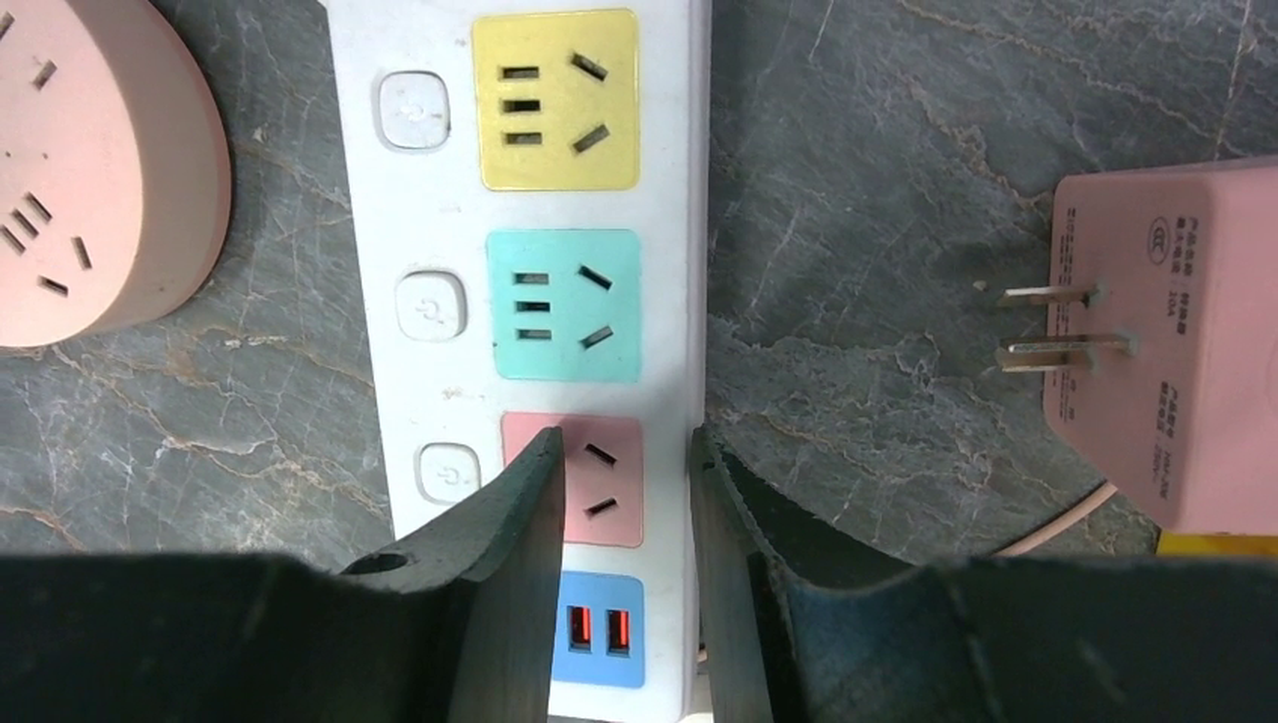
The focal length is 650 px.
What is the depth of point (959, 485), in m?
0.172
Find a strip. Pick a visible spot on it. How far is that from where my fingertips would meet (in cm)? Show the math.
Where the fingertips would meet: pixel (628, 437), depth: about 15.0 cm
Strip: pixel (452, 196), depth: about 13.8 cm
Forward = object depth - fingertip depth = 13.8 - 15.0 = -1.2 cm
Right of the fingertips: about -3.7 cm
Down from the fingertips: about -5.2 cm
Total distance = sqrt(forward^2 + right^2 + down^2) = sqrt((-1.2)^2 + (-3.7)^2 + (-5.2)^2) = 6.5 cm
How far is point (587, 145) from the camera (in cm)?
13.2
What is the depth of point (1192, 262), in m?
0.099
